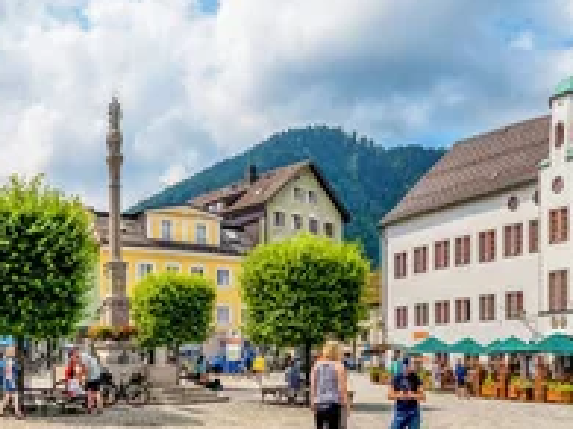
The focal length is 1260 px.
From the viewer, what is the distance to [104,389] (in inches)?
1117

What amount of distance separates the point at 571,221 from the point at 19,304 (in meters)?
27.5

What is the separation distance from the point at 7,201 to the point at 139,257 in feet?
156

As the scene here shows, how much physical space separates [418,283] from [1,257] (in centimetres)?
3665

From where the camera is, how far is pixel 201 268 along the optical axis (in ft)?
251

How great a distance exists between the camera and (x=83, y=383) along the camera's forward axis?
26.5 m

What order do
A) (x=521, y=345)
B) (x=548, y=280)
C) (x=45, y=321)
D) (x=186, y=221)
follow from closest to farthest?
(x=45, y=321) → (x=521, y=345) → (x=548, y=280) → (x=186, y=221)

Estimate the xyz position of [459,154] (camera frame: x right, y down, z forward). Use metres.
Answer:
(8.37, -2.93, 62.26)

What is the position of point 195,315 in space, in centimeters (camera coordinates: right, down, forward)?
(-376, 417, 5173)

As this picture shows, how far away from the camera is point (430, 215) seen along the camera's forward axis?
58.9 metres

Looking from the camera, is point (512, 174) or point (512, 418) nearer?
point (512, 418)

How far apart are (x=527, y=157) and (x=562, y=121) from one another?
5056 millimetres

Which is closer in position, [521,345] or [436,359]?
[521,345]

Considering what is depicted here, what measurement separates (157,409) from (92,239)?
14.5 feet

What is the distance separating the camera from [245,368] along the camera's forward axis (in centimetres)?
6508

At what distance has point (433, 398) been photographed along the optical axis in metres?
39.1

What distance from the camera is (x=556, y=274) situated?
48.6 meters

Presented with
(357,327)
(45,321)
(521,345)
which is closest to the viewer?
(45,321)

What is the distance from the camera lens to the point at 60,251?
25823 millimetres

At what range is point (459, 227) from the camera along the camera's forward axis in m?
56.1

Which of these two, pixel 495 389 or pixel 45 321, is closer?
pixel 45 321

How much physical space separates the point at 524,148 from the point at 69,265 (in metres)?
32.7

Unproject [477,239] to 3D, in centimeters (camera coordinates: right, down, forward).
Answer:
(810, 107, 5470)
